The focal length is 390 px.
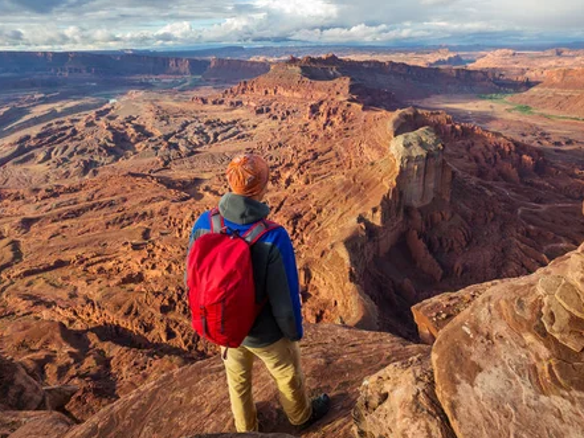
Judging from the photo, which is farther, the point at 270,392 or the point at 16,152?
the point at 16,152

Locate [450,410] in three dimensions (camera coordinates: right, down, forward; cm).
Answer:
(118, 144, 303)

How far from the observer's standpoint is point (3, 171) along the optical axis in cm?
4678

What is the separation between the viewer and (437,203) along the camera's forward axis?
2198 cm

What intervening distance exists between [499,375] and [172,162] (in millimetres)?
47198

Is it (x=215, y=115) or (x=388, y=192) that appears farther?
(x=215, y=115)

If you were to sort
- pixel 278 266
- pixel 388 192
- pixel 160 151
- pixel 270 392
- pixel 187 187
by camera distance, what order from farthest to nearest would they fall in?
pixel 160 151, pixel 187 187, pixel 388 192, pixel 270 392, pixel 278 266

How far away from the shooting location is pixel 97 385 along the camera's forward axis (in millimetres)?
11285

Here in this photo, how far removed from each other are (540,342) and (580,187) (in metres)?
35.9

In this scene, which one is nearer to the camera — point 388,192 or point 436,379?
point 436,379

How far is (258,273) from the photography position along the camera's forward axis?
3021mm

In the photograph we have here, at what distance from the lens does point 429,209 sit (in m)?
21.7

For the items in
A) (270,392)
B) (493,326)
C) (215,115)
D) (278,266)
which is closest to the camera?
(278,266)

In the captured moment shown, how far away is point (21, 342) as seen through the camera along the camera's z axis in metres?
15.3

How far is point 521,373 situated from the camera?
3172 millimetres

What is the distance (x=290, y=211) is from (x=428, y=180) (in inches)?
299

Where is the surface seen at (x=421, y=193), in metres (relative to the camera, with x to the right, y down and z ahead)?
(6.88, -1.37, 21.18)

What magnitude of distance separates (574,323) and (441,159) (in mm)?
19309

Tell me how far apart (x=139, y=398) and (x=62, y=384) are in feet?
28.3

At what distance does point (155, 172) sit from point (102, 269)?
2414 centimetres

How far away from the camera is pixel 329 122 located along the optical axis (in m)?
45.9

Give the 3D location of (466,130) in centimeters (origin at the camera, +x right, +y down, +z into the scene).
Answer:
(1632, -839, 3741)

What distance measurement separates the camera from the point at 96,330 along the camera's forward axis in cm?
1628
